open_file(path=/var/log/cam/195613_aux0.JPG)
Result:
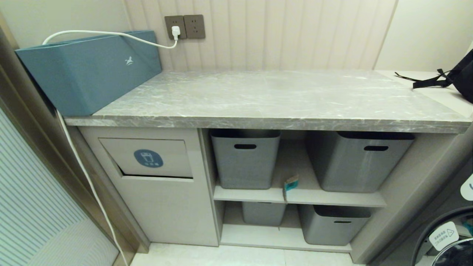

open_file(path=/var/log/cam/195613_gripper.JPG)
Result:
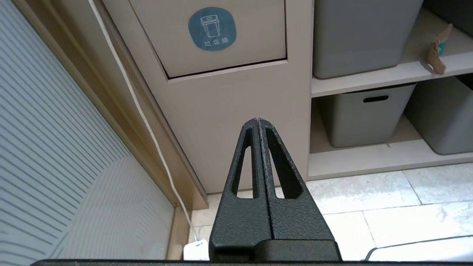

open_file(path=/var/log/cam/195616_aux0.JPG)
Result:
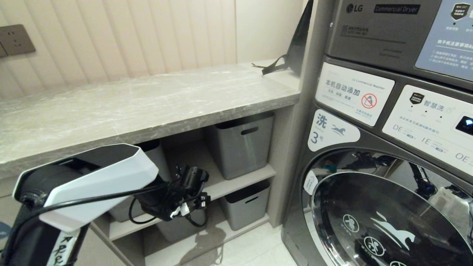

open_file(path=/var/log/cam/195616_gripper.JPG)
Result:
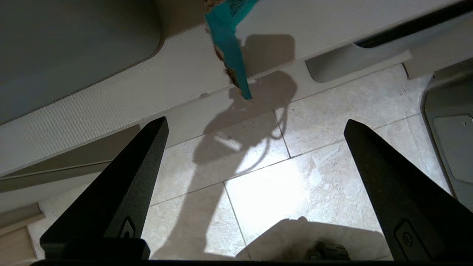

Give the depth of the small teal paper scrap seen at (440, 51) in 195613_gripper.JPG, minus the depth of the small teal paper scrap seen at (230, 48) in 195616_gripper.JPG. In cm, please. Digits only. 44.4
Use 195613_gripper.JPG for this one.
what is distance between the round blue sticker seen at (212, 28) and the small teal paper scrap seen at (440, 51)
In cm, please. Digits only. 63.9
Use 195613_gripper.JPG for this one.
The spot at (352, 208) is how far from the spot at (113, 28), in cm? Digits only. 93.4
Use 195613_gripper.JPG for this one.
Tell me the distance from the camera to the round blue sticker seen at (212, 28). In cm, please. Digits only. 53.1
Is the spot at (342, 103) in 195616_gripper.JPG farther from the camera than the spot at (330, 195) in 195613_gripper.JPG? no
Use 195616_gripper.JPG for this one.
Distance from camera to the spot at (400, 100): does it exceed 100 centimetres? no
